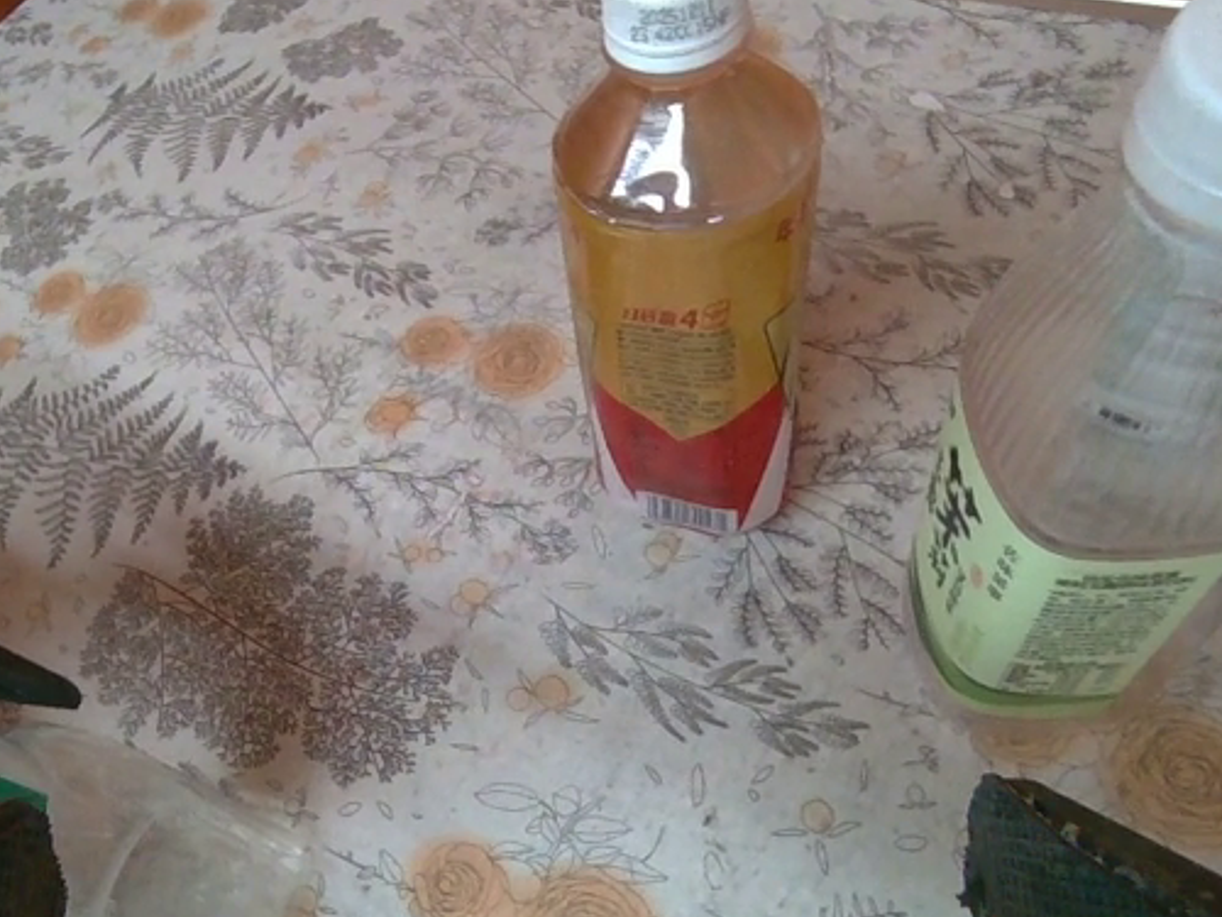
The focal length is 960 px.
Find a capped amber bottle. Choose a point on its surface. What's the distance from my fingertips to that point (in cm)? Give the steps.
Where the fingertips would meet: at (512, 836), depth ~ 9.6 cm
Capped amber bottle: at (685, 240), depth ~ 21.7 cm
Ahead = object depth - fingertip depth = 21.7 - 9.6 = 12.1 cm
Right of the fingertips ~ 4.2 cm
Down from the fingertips ~ -9.5 cm
Straight-line distance = sqrt(ahead**2 + right**2 + down**2) = sqrt(12.1**2 + 4.2**2 + (-9.5)**2) = 15.9 cm
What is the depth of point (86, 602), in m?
0.38
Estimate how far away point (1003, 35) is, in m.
0.42
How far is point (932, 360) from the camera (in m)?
0.34
